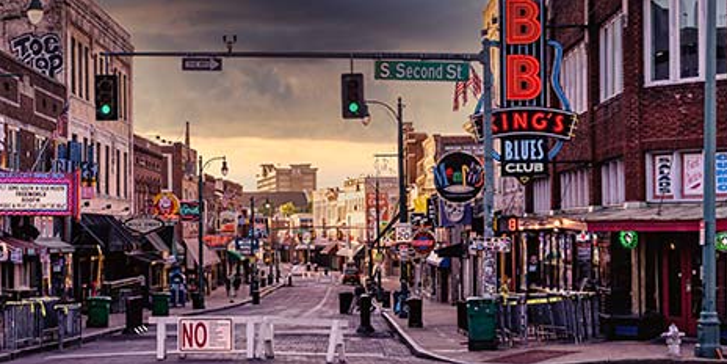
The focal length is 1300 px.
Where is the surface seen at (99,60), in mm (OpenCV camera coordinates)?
(-12425, -5712, 60686)

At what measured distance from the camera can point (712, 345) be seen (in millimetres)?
25395

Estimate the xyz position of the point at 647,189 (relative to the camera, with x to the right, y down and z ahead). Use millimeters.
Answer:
(6848, 163, 31958)

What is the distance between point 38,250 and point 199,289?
23.4m

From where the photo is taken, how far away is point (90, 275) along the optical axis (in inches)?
2278

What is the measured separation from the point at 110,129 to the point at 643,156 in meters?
36.6

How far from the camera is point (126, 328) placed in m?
40.8

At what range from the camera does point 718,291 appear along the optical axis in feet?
97.4

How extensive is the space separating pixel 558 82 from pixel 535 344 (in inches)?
395

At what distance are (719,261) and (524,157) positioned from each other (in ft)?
28.9

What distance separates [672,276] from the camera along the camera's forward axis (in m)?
31.8

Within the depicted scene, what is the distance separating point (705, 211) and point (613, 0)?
9.10 metres

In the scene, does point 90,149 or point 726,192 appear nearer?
point 726,192

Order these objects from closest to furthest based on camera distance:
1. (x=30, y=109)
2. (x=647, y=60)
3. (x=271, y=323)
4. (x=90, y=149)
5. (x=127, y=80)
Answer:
1. (x=271, y=323)
2. (x=647, y=60)
3. (x=30, y=109)
4. (x=90, y=149)
5. (x=127, y=80)

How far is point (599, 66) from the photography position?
3638 centimetres

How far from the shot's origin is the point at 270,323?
26738mm

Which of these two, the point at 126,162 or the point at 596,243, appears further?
the point at 126,162

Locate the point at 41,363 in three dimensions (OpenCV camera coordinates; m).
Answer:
(-6.63, 3.74, 26.67)

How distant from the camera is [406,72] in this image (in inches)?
1136

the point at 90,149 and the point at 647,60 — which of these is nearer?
the point at 647,60

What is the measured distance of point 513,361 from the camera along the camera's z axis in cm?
2662

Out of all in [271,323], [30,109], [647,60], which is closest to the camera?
[271,323]

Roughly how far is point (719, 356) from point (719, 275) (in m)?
4.77
